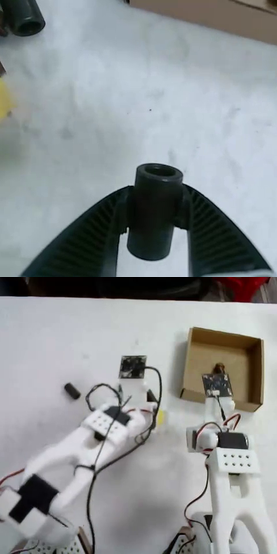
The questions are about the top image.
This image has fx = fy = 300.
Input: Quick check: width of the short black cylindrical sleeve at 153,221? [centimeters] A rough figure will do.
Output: 2 centimeters
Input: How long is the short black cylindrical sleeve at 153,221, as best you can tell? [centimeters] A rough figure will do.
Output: 4 centimeters
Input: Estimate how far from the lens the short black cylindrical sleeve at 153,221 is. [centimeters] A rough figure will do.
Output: 12 centimeters
